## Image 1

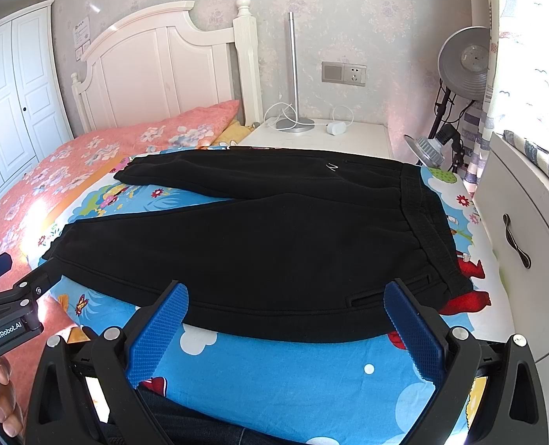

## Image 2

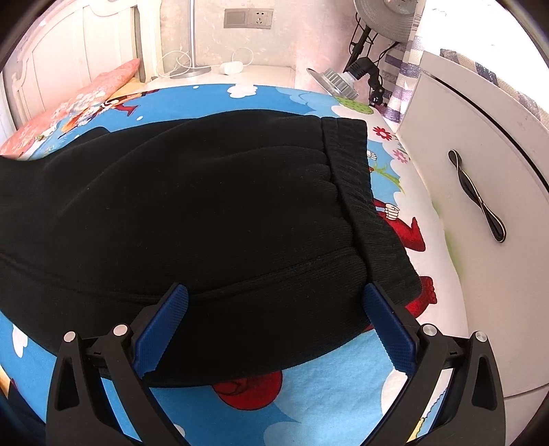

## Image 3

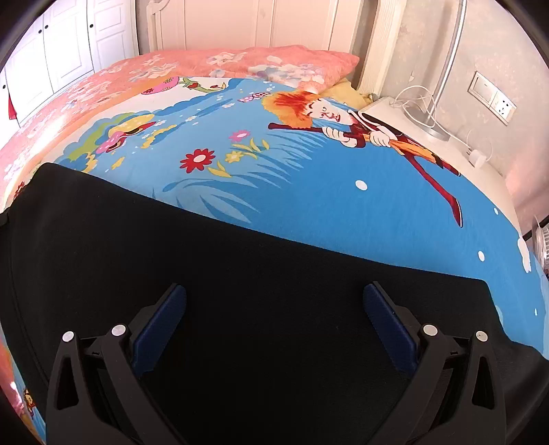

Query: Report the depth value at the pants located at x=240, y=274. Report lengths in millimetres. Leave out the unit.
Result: 111
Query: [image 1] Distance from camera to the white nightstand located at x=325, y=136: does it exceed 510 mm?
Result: yes
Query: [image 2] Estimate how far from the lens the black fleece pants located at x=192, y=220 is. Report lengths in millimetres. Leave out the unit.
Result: 130
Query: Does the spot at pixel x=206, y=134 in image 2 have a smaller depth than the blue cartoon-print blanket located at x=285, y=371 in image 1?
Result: yes
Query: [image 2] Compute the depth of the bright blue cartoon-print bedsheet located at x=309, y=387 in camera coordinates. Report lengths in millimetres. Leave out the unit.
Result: 99
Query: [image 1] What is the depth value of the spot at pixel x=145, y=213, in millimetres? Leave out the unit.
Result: 461
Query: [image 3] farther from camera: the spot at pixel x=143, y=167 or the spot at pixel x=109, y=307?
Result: spot at pixel x=143, y=167
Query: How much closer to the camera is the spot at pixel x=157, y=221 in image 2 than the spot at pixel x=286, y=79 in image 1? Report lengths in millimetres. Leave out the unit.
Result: 714
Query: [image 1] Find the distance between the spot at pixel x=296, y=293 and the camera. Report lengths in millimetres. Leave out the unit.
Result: 291
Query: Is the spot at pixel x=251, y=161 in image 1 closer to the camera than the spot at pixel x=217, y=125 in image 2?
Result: no
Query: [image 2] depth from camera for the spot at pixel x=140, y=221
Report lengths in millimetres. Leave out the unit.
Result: 128
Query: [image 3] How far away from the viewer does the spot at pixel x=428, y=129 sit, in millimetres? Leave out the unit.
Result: 368
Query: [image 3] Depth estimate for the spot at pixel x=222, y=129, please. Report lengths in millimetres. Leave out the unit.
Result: 221
